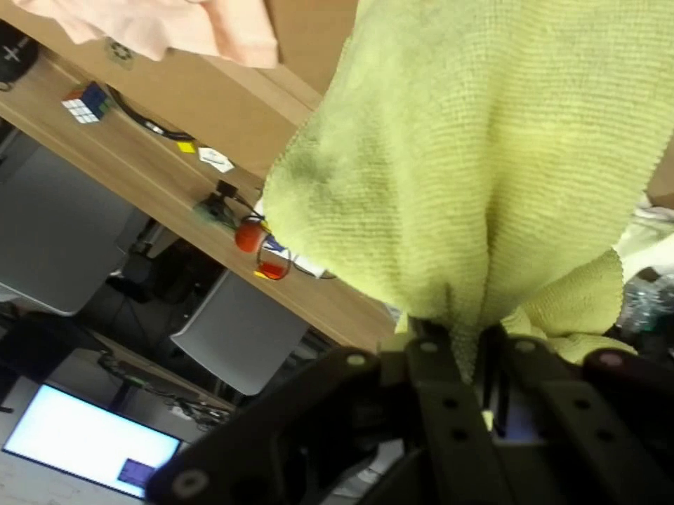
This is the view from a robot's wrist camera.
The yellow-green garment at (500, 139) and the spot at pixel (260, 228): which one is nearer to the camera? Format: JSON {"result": "yellow-green garment at (500, 139)"}
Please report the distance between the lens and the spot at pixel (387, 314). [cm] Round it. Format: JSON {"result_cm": 155}
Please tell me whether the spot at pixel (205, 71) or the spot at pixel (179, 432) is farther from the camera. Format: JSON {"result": "spot at pixel (179, 432)"}
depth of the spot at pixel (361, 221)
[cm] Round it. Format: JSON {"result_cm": 14}
